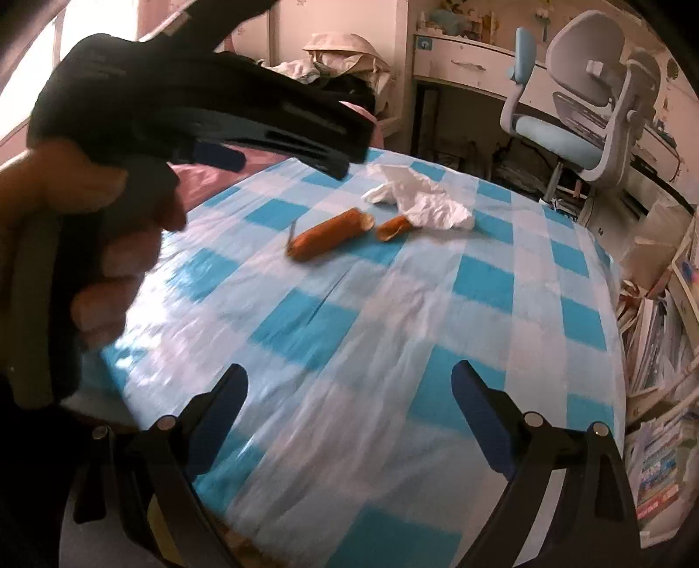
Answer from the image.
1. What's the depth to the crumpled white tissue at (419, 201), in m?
The depth is 0.276 meters.
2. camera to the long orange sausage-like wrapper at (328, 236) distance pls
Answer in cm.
Maybe 23.1 centimeters.
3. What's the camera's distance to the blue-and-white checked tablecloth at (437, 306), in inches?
Estimated at 7.7 inches.
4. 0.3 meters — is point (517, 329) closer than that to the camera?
Yes
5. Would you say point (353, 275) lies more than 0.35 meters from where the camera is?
No
